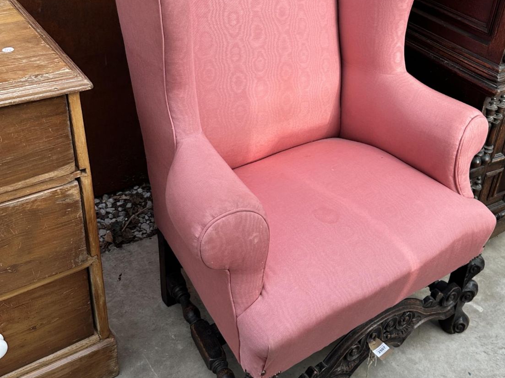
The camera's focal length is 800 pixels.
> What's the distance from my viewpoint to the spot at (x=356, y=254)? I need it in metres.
1.65 metres
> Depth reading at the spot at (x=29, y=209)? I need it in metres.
1.53 metres
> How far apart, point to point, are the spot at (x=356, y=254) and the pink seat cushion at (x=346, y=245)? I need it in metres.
0.03 metres
